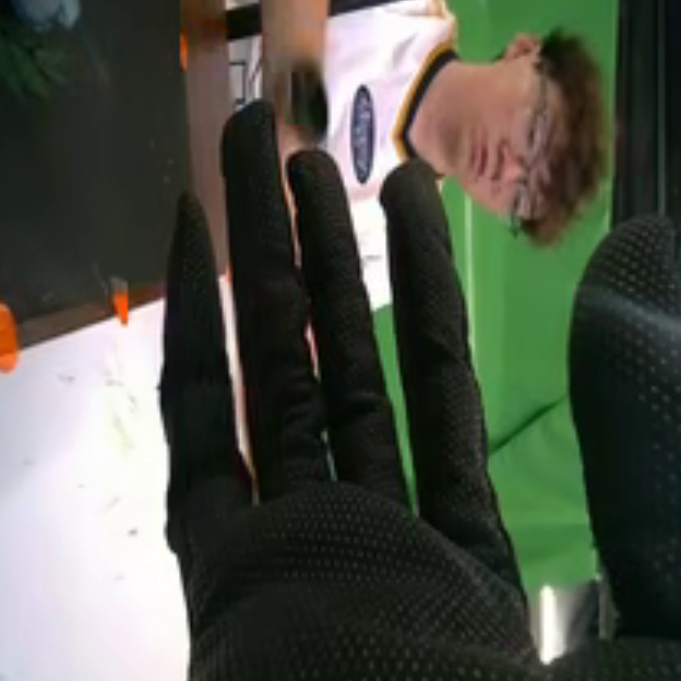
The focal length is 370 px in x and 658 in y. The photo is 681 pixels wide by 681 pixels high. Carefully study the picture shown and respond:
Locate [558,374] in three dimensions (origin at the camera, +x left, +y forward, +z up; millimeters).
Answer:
(-802, 1355, -71)

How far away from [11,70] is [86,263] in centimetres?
6.1

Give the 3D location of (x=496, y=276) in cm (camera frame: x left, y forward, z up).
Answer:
(-56.6, 134.2, 13.2)

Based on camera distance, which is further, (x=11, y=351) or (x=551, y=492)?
(x=551, y=492)

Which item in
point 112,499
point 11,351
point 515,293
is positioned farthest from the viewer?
point 515,293

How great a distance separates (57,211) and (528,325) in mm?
1429

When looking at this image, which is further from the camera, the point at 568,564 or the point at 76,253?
the point at 568,564

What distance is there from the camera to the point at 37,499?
0.568ft

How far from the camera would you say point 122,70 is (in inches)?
9.76

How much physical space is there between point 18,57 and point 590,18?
139.6 cm

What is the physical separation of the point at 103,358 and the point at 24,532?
0.221ft

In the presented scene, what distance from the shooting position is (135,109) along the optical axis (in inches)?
10.26

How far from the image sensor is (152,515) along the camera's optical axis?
257 millimetres

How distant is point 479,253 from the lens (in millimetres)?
1339

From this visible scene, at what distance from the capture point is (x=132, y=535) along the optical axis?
236 millimetres

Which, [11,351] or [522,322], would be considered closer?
[11,351]

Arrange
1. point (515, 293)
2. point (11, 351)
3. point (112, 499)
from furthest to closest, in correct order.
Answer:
point (515, 293), point (112, 499), point (11, 351)

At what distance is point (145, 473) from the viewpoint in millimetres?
252

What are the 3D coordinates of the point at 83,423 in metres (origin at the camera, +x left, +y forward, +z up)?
(0.141, 0.202, -0.026)

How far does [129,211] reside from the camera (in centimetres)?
24.9

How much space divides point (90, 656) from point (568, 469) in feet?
5.00

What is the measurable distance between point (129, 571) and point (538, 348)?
1.42 meters

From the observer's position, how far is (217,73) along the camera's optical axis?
0.41 metres
